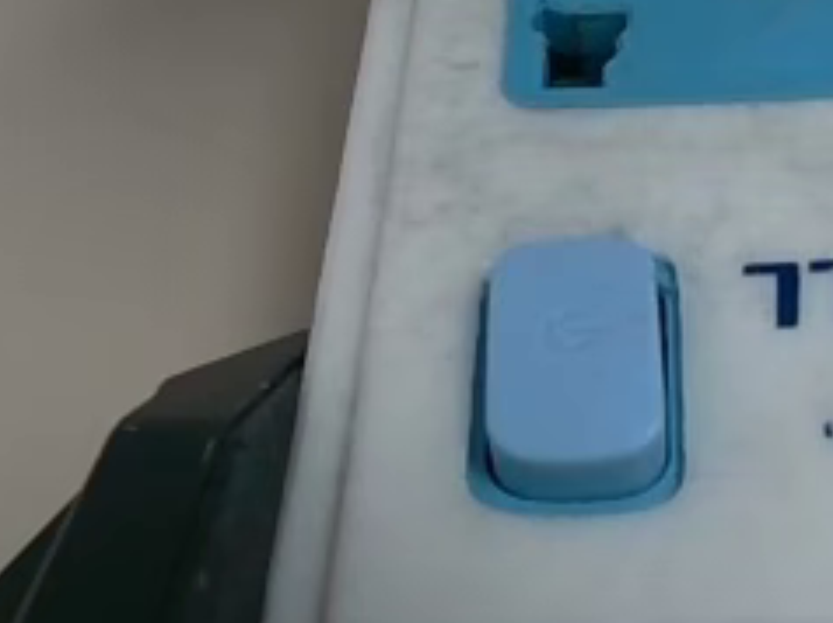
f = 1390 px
between the blue switch and the power strip, the smaller one irl is the blue switch.
The horizontal direction the blue switch must move in the image to reach the power strip is right.
